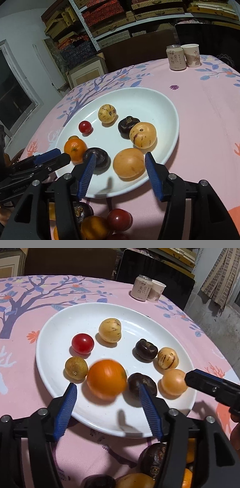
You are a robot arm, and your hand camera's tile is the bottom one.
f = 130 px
The orange @ [106, 378] is approximately 4.4 centimeters in width.
From the lens, the orange @ [106, 378] is about 13.2 centimeters away.
The distance between the lens and the plate @ [57, 331] is 19.6 centimeters.
The distance of the orange @ [106, 378] from the plate @ [57, 331] is about 11.6 centimeters.
